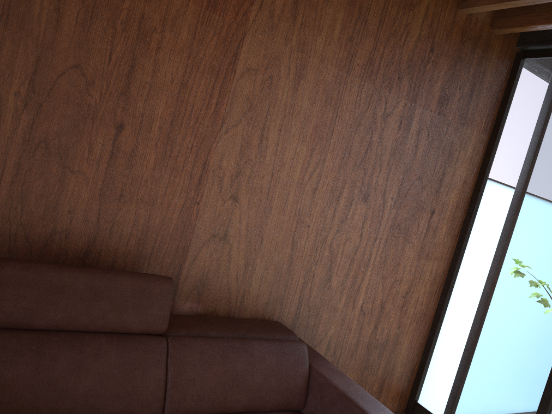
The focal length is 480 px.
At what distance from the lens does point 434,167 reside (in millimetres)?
2656

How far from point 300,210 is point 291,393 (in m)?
0.80

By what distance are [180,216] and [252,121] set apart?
1.64 feet

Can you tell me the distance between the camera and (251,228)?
215 centimetres

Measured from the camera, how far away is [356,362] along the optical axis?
2.67 m

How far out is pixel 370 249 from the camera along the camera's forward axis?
254 centimetres

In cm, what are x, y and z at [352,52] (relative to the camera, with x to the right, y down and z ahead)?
(35, -71, 222)

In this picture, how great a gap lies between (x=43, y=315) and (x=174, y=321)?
52cm

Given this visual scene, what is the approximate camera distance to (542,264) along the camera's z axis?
97.0 inches

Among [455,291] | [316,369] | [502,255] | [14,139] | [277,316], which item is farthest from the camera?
[455,291]

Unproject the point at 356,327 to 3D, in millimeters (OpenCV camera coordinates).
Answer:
(437, 652, 2614)

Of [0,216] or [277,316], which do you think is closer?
[0,216]

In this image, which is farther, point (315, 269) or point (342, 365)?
point (342, 365)

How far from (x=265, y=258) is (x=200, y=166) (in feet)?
1.77

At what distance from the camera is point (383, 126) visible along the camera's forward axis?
2410 millimetres

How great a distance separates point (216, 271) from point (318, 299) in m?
0.60

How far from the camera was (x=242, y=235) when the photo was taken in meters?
2.13

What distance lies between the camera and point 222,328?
1.99m

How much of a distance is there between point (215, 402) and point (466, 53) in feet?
7.04

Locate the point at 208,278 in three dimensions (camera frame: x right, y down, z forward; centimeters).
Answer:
(-29, 31, 209)

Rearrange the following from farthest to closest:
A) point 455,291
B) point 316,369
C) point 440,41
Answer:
1. point 455,291
2. point 440,41
3. point 316,369

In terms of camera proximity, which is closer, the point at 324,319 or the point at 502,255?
the point at 324,319

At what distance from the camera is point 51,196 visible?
1715 millimetres
